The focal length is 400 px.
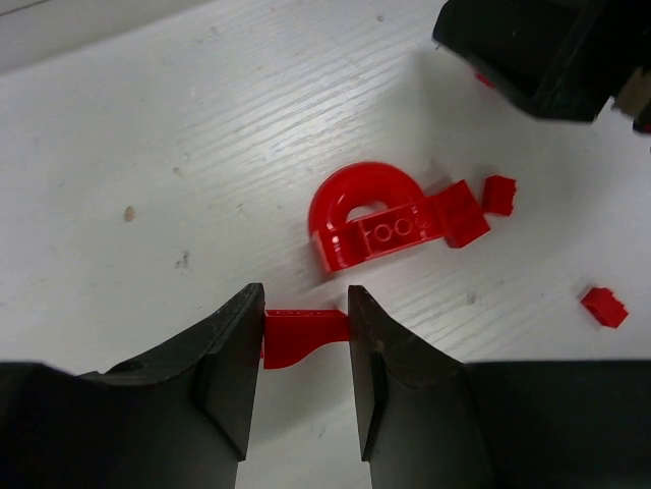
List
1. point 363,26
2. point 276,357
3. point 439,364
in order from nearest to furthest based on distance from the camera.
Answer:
1. point 439,364
2. point 276,357
3. point 363,26

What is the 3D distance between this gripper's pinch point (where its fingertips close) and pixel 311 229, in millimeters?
26

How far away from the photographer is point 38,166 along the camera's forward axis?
147 millimetres

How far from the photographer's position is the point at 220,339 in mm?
91

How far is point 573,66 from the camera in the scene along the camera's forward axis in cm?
9.1

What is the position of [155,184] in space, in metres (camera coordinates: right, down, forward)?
(-0.067, -0.025, 0.153)

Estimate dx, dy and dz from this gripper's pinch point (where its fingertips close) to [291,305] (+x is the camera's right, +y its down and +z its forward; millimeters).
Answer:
(-9, 6, 11)

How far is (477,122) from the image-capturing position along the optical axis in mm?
171

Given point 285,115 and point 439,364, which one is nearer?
point 439,364

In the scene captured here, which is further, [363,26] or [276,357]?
[363,26]

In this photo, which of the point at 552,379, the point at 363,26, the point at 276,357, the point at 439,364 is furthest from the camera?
the point at 363,26

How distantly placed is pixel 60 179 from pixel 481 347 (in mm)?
182

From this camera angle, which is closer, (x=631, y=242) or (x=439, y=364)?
(x=439, y=364)

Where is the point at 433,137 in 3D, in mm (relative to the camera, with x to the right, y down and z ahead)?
(45, -48, 168)

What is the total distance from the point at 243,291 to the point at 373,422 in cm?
6.7

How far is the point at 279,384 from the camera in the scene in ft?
0.52

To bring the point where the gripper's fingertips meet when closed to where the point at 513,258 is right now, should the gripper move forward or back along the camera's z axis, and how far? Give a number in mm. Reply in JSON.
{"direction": "forward", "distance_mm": 24}

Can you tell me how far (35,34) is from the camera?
14.6 centimetres

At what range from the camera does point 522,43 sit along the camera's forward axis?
4.43 inches

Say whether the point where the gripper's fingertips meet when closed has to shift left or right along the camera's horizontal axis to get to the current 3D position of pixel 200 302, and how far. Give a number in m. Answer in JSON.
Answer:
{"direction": "left", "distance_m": 0.044}

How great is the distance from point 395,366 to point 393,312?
0.305 feet

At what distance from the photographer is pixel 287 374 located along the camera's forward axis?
6.31 inches

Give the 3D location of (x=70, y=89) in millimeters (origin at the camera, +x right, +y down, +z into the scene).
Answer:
(-97, -61, 148)

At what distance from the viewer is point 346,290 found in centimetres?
16.3

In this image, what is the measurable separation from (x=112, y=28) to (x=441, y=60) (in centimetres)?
13.2

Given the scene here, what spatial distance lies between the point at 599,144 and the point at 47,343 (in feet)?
0.81

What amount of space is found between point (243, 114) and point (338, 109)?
38 millimetres
